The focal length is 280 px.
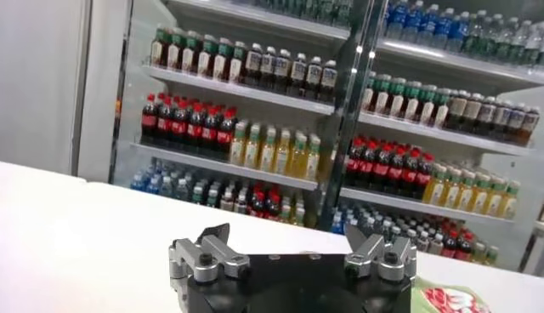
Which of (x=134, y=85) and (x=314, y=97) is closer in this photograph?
(x=314, y=97)

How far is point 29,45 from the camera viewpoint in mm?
1801

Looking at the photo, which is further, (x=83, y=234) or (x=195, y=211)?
(x=195, y=211)

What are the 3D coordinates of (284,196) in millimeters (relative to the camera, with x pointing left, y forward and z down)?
(-64, 1481, 188)

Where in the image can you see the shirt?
[450, 299]

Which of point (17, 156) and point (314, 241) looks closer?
point (314, 241)

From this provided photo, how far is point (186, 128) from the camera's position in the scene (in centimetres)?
130.5

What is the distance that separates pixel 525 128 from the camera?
132.3 centimetres

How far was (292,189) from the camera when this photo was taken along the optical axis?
153.9cm

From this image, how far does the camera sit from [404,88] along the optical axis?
1315 mm

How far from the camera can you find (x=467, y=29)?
1.293 metres

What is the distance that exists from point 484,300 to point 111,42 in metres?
2.176

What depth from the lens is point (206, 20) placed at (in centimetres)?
148.0

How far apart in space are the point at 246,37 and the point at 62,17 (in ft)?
4.131

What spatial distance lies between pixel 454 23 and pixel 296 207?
113.5 cm

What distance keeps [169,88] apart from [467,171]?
162.5 centimetres

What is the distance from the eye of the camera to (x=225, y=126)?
4.267 feet

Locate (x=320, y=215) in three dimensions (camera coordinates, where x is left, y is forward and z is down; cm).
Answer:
(-21.5, 126.0, 24.4)
